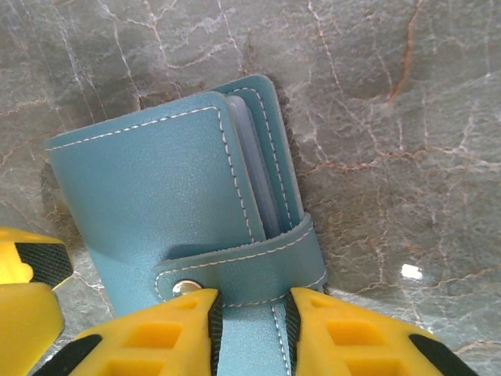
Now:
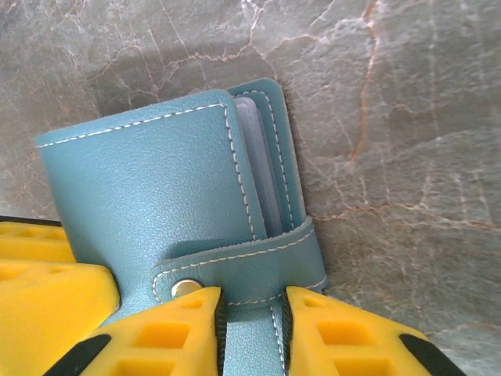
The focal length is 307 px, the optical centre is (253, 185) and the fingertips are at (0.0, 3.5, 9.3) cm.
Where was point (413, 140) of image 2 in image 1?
[460, 78]
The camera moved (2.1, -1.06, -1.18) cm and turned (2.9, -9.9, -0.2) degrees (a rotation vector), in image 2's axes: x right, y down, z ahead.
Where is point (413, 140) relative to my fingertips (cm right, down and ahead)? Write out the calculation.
Match in image 1: (460, 78)
Lens distortion: small
Without the rotation = (460, 78) rotated by (-2.9, 9.9, 0.2) degrees = (544, 82)
Disparity in x = 544 - 413 = 131 px
Pixels from centre = 544 - 253 = 291 px
Depth = (focal length · move right - pixels from centre · move ahead) / disparity = (307 · 2.1 - 291 · (-1.18)) / 131 = (644.7 - (-343.38)) / 131 = 988.08 / 131 = 7.5 cm
Right of the camera = (x - centre x) · depth / focal length = (413 - 253) · 7.5 / 307 = 3.9 cm
Down from the camera = (y - centre y) · depth / focal length = (140 - 185) · 7.5 / 307 = -1.1 cm
Offset = (right, down, depth) - fingertips = (3.9, -1.1, 7.5) - (0.0, 3.5, 9.3) = (3.9, -4.6, -1.8) cm
Between the fingers? no
